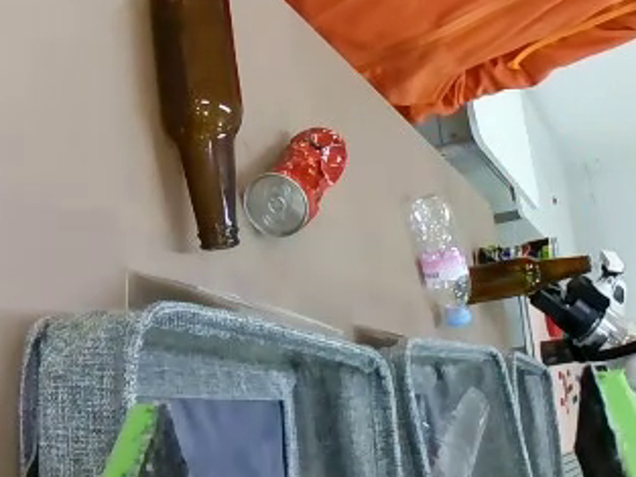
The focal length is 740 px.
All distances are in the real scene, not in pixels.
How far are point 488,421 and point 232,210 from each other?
0.467 meters

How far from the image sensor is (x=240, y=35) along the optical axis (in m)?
0.595

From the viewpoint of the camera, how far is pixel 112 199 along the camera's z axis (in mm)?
421

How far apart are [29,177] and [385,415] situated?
0.308 m

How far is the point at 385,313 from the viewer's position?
0.753 m

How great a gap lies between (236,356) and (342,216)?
258mm

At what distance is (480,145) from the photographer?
158.2cm

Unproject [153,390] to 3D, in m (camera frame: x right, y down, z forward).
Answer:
(-0.096, 0.089, 0.415)

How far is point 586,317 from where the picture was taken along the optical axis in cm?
106.3

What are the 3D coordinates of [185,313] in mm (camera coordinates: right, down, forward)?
(-62, 35, 338)

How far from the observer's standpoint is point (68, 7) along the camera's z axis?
411mm

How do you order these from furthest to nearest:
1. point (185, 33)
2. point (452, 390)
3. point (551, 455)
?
point (551, 455), point (452, 390), point (185, 33)

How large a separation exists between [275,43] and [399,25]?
37.6 centimetres

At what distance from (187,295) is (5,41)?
195 mm

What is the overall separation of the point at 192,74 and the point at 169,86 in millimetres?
17

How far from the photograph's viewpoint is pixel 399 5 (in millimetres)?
949

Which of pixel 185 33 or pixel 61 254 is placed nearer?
pixel 61 254

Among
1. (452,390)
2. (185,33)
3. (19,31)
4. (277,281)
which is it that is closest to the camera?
(19,31)

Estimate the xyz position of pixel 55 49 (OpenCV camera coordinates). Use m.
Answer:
(-0.152, -0.107, 0.396)

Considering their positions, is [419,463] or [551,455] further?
[551,455]

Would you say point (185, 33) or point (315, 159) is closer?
point (185, 33)

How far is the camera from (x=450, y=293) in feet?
3.064

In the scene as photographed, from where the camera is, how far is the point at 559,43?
40.17 inches
